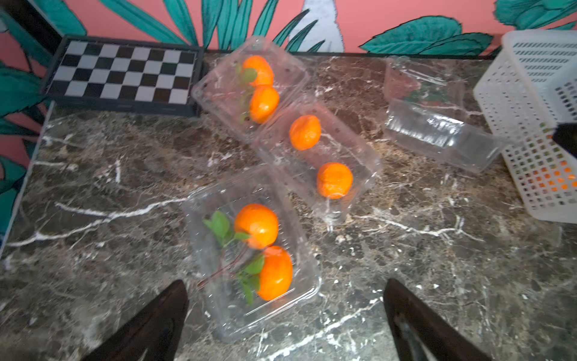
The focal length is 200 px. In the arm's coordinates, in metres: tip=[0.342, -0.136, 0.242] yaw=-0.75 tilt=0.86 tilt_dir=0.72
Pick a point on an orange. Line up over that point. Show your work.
Orange: at (257, 221)
Where the gripper would land: (269, 274)
Gap right in the picture ≈ -0.018 m
Gap up in the picture ≈ 0.060 m
Picture right, in the arm's axes = (cos(yaw), sin(yaw)) = (cos(-0.75), sin(-0.75)) = (0.732, -0.682)
Picture up, in the arm's axes = (-sin(yaw), cos(yaw)) = (0.682, 0.732)
Move = gap right * picture right + gap up * picture up = -0.018 * (0.732, -0.682) + 0.060 * (0.682, 0.732) = (0.028, 0.056) m
Goal = tip + move = (0.342, -0.136) + (0.028, 0.056) = (0.370, -0.080) m
Distance to move = sqrt(0.028^2 + 0.056^2) = 0.063 m
Already lined up (within 0.02 m)? 0.063 >= 0.02, so no
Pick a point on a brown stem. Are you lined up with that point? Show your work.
Brown stem: at (205, 281)
Where the gripper would land: (269, 274)
Gap right in the picture ≈ -0.090 m
Gap up in the picture ≈ -0.010 m
Picture right, in the arm's axes = (cos(yaw), sin(yaw)) = (cos(-0.75), sin(-0.75)) = (0.732, -0.682)
Picture up, in the arm's axes = (-sin(yaw), cos(yaw)) = (0.682, 0.732)
Move = gap right * picture right + gap up * picture up = -0.090 * (0.732, -0.682) + (-0.010) * (0.682, 0.732) = (-0.073, 0.054) m
Goal = tip + move = (0.342, -0.136) + (-0.073, 0.054) = (0.269, -0.082) m
Distance to move = sqrt((-0.073)^2 + 0.054^2) = 0.091 m
Lined up (within 0.02 m)? 0.091 >= 0.02, so no
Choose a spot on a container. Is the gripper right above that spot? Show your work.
Container: at (239, 319)
Where the gripper would land: (269, 274)
Gap right in the picture ≈ -0.039 m
Gap up in the picture ≈ -0.055 m
Picture right, in the arm's axes = (cos(yaw), sin(yaw)) = (cos(-0.75), sin(-0.75)) = (0.732, -0.682)
Picture up, in the arm's axes = (-sin(yaw), cos(yaw)) = (0.682, 0.732)
Move = gap right * picture right + gap up * picture up = -0.039 * (0.732, -0.682) + (-0.055) * (0.682, 0.732) = (-0.066, -0.014) m
Goal = tip + move = (0.342, -0.136) + (-0.066, -0.014) = (0.276, -0.150) m
Distance to move = sqrt((-0.066)^2 + (-0.014)^2) = 0.067 m
Lined up (within 0.02 m)? 0.067 >= 0.02, so no
